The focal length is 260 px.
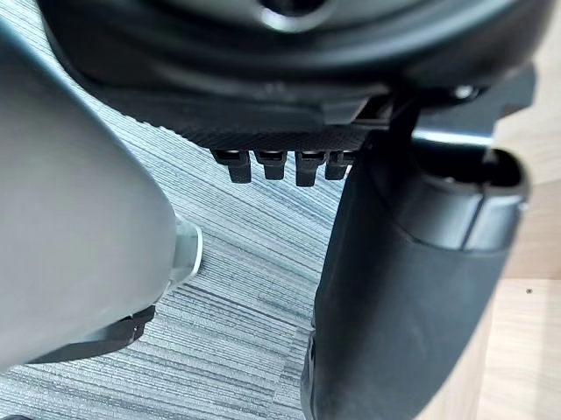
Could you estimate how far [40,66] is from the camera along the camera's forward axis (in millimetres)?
73

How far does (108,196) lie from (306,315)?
492 millimetres

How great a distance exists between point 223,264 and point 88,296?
1.273 feet

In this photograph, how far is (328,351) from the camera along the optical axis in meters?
0.061

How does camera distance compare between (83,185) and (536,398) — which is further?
(536,398)

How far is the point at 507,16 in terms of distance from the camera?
0.038 meters

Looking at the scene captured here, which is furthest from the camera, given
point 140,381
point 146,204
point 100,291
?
point 140,381

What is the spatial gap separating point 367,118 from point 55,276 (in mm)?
104

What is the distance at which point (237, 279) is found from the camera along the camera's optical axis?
491 mm

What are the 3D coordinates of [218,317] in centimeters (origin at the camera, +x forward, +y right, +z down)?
(46.8, -13.2, 17.1)

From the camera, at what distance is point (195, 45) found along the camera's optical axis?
4.2cm

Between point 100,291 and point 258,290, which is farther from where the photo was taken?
point 258,290

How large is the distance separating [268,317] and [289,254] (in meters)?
0.129

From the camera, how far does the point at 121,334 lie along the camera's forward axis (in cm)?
15.1

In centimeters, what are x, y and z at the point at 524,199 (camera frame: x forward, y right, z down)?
(4.2, 3.8, -0.4)

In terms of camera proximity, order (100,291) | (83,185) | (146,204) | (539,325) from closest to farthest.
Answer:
(83,185)
(100,291)
(146,204)
(539,325)

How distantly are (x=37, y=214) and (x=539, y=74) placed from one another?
1.360 feet

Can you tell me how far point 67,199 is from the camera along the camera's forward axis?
0.267ft

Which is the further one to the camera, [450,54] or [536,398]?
[536,398]

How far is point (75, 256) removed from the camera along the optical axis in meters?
0.089

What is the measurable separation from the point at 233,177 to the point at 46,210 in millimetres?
79

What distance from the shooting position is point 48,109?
0.073 meters

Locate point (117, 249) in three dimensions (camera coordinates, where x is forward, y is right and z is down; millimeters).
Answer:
(112, -75, 12)
